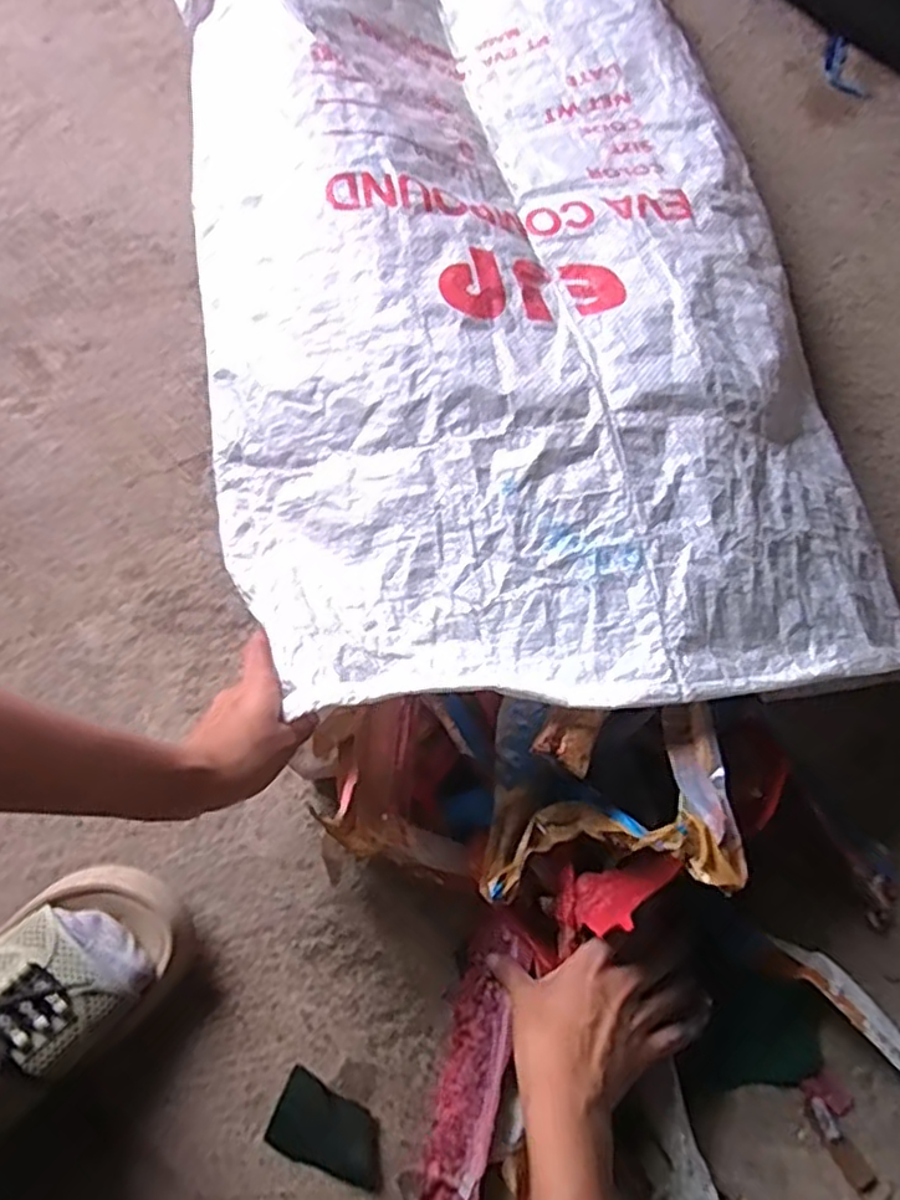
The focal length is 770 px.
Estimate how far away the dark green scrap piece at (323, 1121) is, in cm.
47.9
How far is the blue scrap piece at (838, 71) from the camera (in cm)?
82.4
